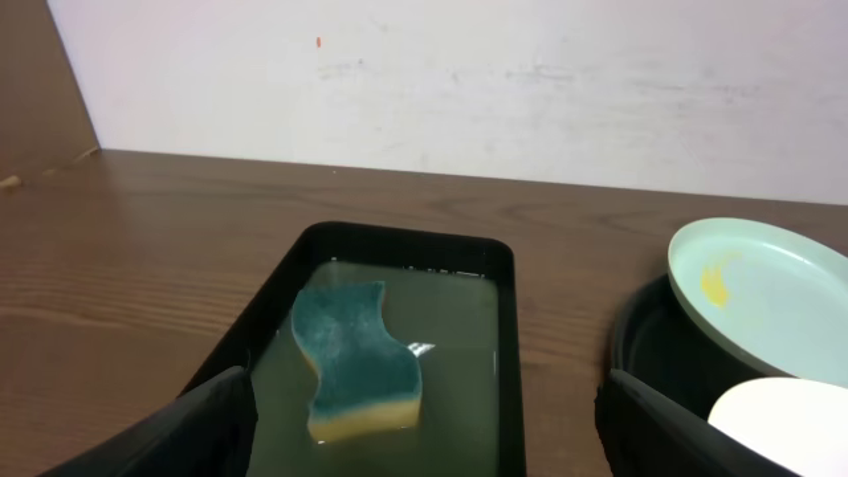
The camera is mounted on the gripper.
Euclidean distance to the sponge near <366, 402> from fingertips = 167 mm
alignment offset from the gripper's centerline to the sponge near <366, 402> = 35 mm to the left, 120 mm down
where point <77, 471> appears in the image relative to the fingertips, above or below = below
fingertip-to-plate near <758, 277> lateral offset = 297 mm to the right
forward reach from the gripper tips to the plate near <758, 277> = 258 mm
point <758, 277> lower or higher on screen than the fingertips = higher
